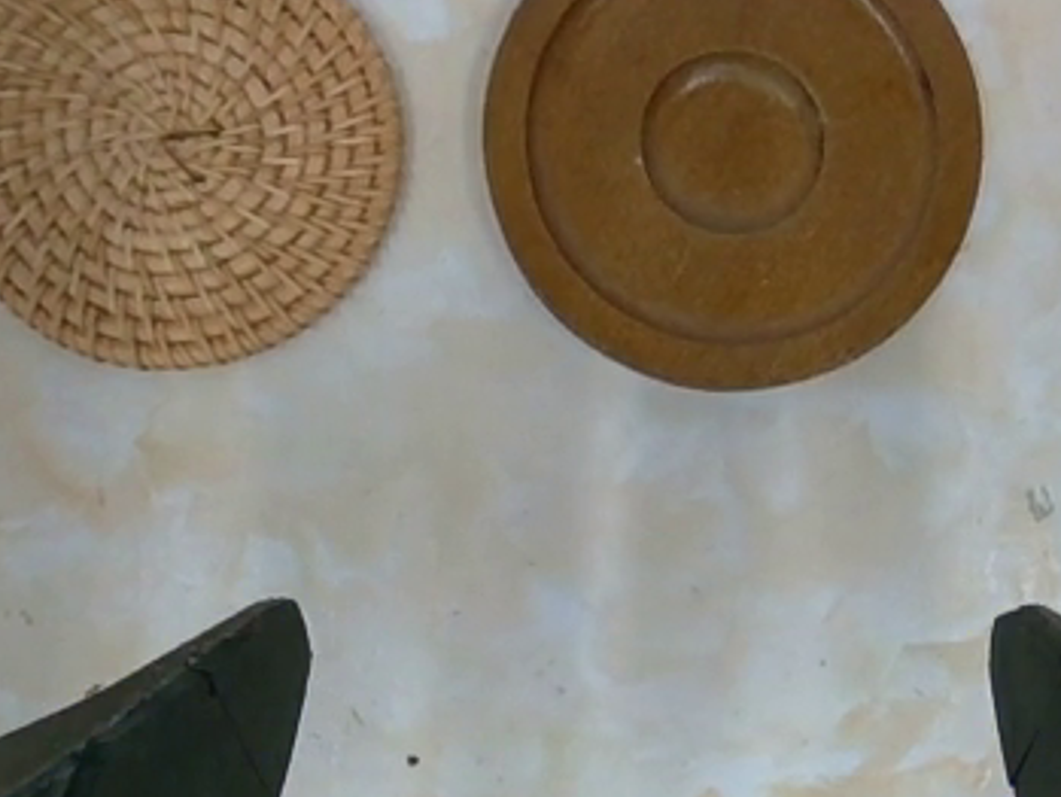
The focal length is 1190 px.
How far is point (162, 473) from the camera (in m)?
0.261
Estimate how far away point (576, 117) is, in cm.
25.7
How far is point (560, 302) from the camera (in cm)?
25.6
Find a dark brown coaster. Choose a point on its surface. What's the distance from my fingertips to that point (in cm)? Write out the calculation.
Where the fingertips would meet: at (649, 638), depth ~ 14.9 cm
Dark brown coaster: at (737, 135), depth ~ 26.2 cm
Ahead = object depth - fingertip depth = 26.2 - 14.9 = 11.3 cm
Right of the fingertips ~ 2.0 cm
Down from the fingertips ~ -9.6 cm
Total distance = sqrt(ahead**2 + right**2 + down**2) = sqrt(11.3**2 + 2.0**2 + (-9.6)**2) = 15.0 cm
